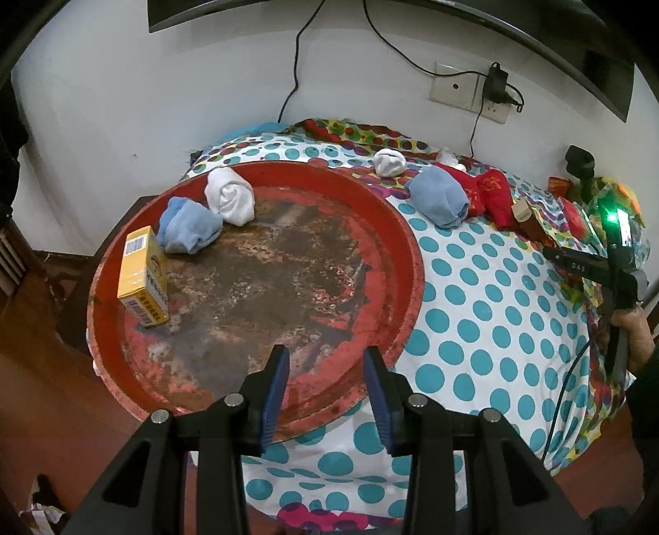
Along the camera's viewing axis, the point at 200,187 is 29.2 centimetres out.
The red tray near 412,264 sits 20.1 centimetres from the camera.
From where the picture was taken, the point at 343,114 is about 41.1 centimetres away.
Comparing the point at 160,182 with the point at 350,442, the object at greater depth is the point at 160,182.
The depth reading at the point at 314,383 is 17.6 centimetres.
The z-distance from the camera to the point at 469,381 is 17.4 centimetres.
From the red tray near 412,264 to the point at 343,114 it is 37.8 centimetres.
